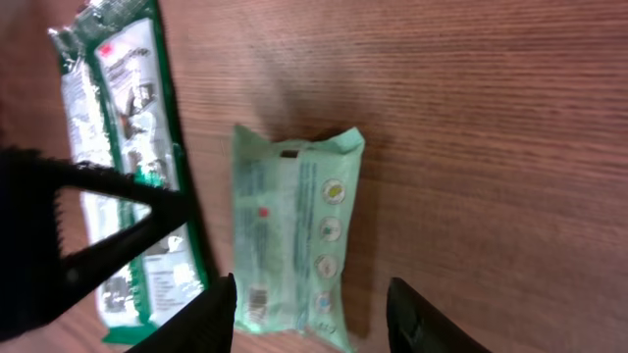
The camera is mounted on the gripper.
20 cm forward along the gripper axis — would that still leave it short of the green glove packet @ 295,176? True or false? false
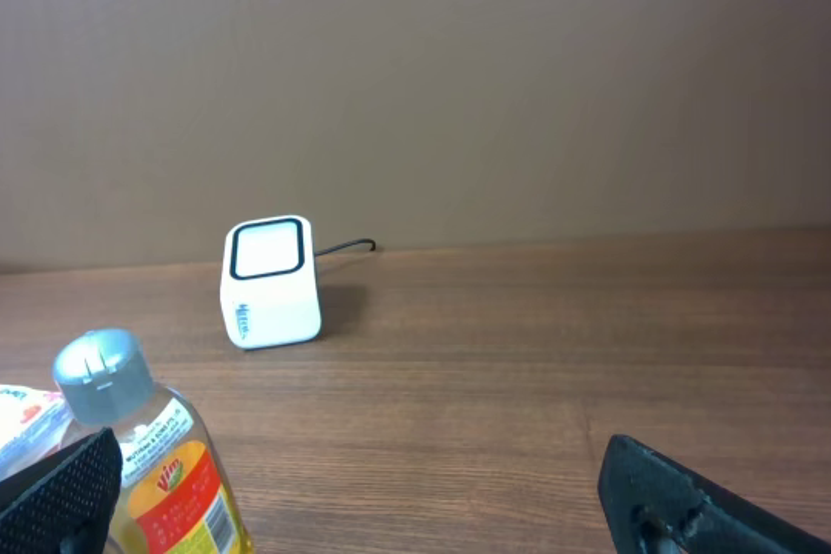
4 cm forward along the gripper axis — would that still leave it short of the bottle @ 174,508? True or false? true
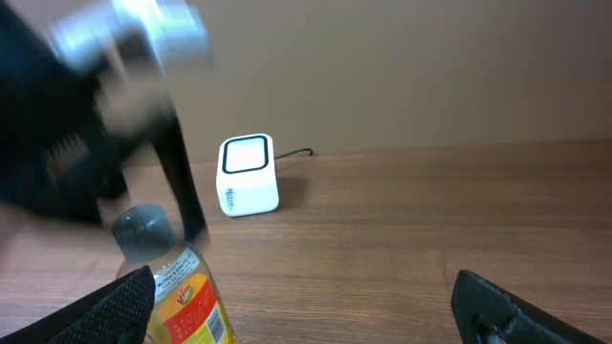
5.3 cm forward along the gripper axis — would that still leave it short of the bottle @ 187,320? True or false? true
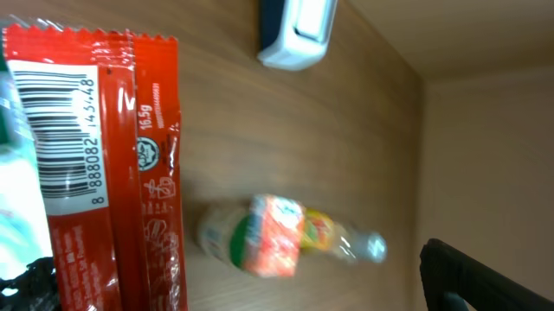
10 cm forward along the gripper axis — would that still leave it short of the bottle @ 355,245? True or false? true
